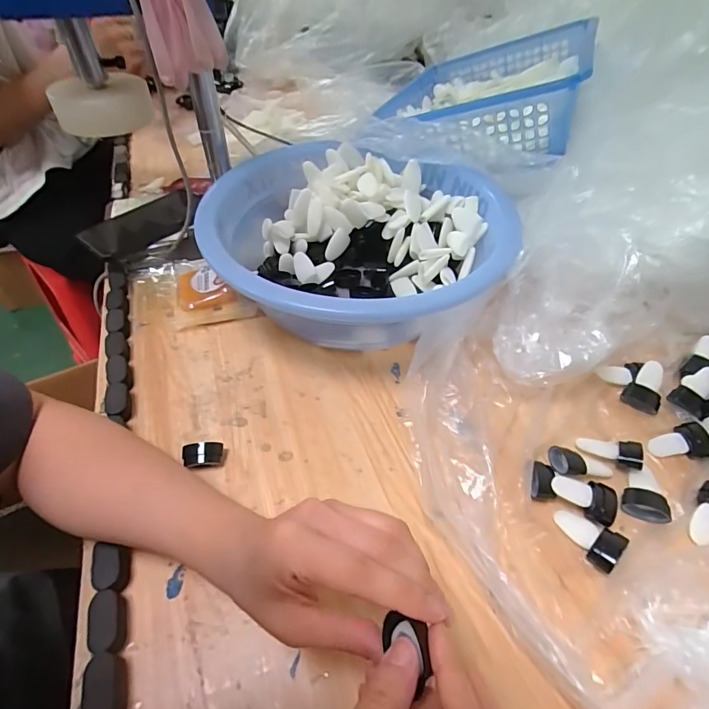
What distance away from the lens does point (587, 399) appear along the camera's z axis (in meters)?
0.420

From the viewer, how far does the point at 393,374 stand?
1.464ft

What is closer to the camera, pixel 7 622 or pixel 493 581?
pixel 493 581

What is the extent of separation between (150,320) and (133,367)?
0.236ft

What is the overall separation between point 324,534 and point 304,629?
4.8 cm

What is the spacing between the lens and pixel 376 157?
566mm

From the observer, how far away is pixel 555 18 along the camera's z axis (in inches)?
32.77

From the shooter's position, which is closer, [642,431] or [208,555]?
[208,555]

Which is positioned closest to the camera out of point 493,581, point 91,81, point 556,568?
point 493,581

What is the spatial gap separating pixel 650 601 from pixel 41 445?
1.431 feet

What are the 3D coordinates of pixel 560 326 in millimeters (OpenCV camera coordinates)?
(199, -28, 404)

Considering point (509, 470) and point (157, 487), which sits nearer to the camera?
point (157, 487)

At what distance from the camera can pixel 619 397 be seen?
427mm

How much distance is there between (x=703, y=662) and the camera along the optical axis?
0.251 metres

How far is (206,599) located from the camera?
1.001ft

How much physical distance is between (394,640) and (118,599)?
8.48 inches

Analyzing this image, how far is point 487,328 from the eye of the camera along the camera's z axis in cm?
43.3

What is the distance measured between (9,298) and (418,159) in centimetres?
170.8

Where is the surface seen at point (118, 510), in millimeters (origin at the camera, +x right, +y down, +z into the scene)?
(-161, 107, 288)

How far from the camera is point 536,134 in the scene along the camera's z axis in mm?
518

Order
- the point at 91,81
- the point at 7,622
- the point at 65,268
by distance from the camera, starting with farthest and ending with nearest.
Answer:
the point at 65,268 > the point at 91,81 > the point at 7,622

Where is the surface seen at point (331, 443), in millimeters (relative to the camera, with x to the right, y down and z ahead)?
(-21, 83, 391)

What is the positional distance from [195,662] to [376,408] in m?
0.241
